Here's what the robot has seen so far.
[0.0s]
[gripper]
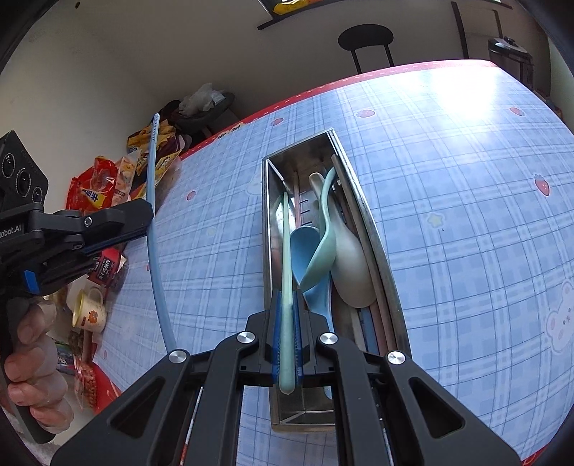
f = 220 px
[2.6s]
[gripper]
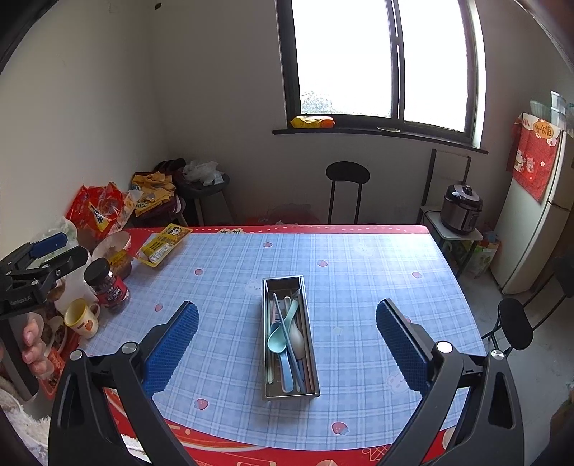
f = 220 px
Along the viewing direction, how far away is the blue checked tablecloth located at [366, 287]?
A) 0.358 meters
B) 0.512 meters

B

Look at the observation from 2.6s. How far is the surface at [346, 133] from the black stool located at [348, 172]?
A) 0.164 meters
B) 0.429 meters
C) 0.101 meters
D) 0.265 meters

D

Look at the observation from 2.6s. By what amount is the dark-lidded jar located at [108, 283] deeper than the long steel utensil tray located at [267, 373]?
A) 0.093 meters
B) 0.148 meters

A

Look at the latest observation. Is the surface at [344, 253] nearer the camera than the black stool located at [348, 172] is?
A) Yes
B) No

A

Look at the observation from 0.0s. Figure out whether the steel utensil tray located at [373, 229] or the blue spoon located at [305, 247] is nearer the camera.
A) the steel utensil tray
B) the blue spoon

A

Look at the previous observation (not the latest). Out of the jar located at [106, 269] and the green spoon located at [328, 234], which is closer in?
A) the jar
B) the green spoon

B

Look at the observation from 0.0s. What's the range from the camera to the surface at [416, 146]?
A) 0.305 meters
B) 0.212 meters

B

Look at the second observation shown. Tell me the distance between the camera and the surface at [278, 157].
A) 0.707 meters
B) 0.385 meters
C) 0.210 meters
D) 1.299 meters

D

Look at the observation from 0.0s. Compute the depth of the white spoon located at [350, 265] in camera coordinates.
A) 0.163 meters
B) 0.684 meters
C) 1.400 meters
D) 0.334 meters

A

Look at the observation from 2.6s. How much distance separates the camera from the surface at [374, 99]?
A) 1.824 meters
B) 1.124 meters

B

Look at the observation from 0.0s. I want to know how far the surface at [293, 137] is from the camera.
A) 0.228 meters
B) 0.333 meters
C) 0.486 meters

B

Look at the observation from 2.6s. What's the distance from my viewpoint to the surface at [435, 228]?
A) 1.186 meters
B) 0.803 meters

A

